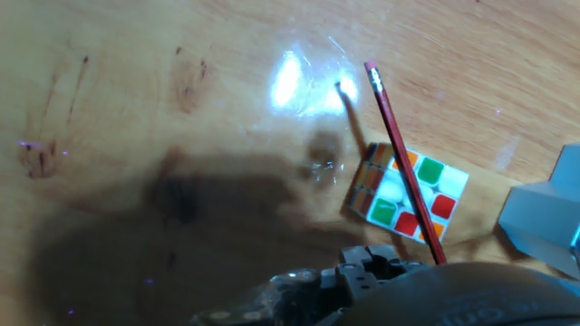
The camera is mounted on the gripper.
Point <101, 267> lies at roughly 312 millimeters from the camera.
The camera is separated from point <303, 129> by 318 millimeters.
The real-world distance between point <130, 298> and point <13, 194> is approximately 115 millimeters.
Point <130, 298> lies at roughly 316 millimeters from the camera.
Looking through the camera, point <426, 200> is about 276 millimeters away.
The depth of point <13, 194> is 300 millimeters.
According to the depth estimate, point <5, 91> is 293 millimeters from the camera.
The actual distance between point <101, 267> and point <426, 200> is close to 244 millimeters.
